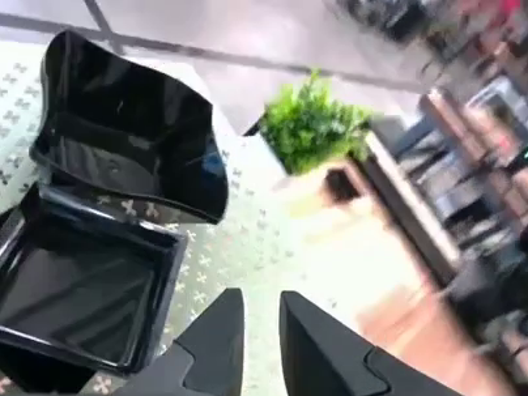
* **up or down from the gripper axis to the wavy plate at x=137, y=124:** Up.
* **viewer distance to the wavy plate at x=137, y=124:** 22.9 centimeters.
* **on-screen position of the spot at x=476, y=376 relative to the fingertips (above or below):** Below.
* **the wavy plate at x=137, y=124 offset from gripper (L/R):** Left by 6.1 centimeters.
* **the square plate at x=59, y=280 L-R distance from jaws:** Left by 7.3 centimeters.
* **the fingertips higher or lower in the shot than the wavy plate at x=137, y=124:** Lower.
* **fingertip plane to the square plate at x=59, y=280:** 4.4 centimeters.
